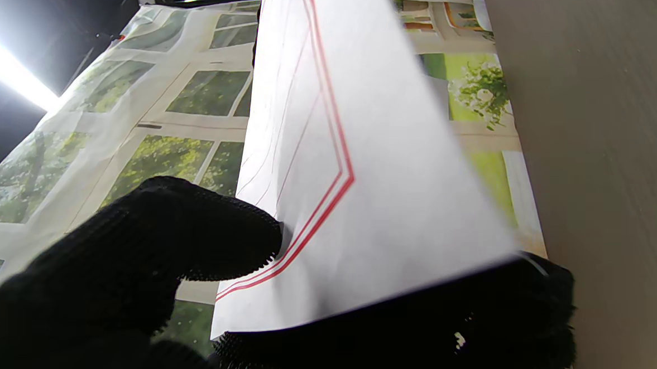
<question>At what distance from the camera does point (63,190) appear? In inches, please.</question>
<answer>23.6</answer>
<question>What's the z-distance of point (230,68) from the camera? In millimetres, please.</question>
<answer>803</answer>
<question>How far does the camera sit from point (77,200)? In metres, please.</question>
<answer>0.581</answer>
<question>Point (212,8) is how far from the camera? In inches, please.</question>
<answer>40.7</answer>
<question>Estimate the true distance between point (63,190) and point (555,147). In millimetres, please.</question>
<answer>888</answer>
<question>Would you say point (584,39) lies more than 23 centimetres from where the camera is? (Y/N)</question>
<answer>Y</answer>
